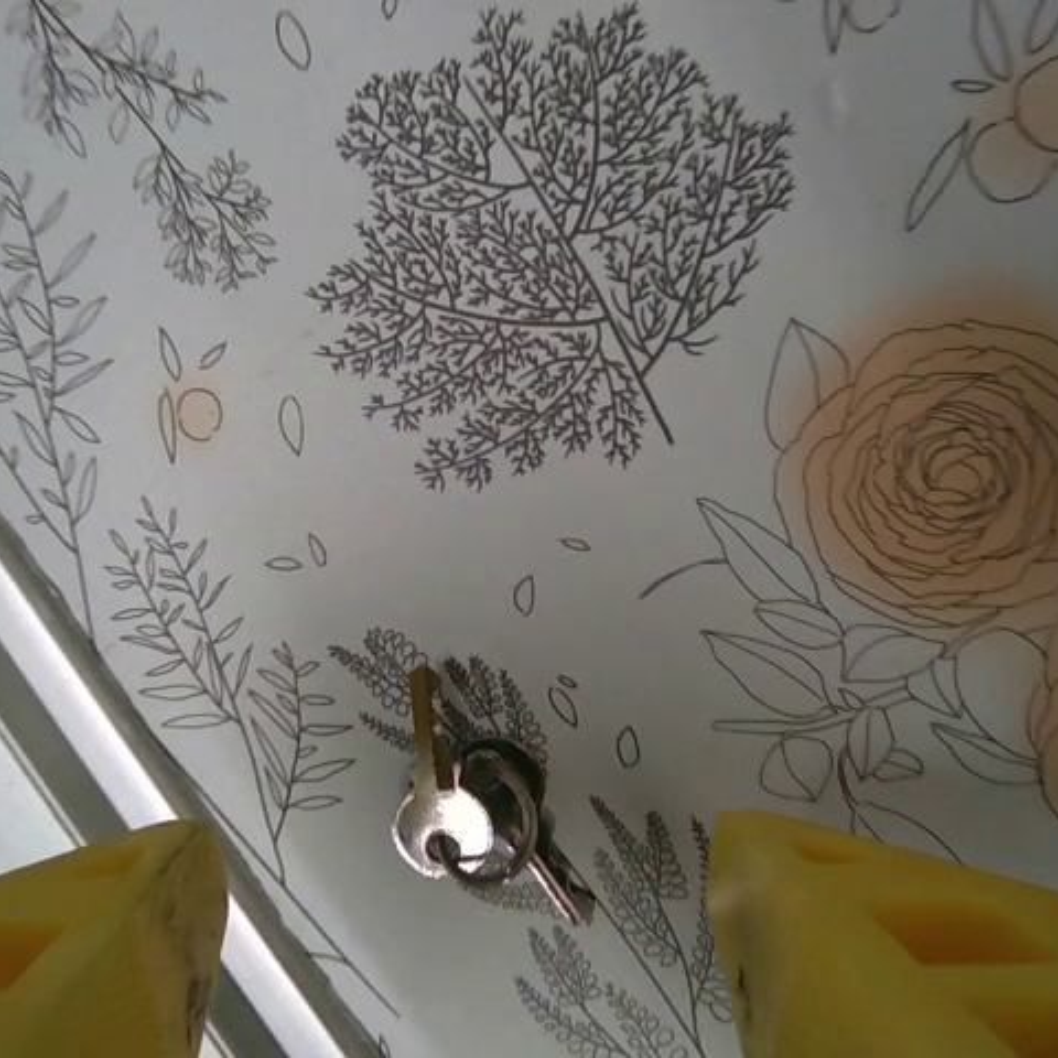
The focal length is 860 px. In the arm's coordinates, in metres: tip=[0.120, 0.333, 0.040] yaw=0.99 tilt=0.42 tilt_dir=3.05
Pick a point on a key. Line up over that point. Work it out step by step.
Key: at (441, 827)
Going straight down, the gripper lands at: (498, 782)
Error right in the picture: about -0.008 m
Error up in the picture: about -0.006 m
Picture right, in the arm's axes = (cos(yaw), sin(yaw)) = (cos(0.99), sin(0.99)) = (0.549, 0.836)
Picture up, in the arm's axes = (-sin(yaw), cos(yaw)) = (-0.836, 0.549)
Move = error right * picture right + error up * picture up = -0.008 * (0.549, 0.836) + (-0.006) * (-0.836, 0.549) = (0.001, -0.010) m
New position = tip + move = (0.120, 0.333) + (0.001, -0.010) = (0.121, 0.323) m
Distance to move = sqrt(0.001^2 + (-0.010)^2) = 0.010 m
Lined up already (within 0.02 m)? 0.010 < 0.02, so yes
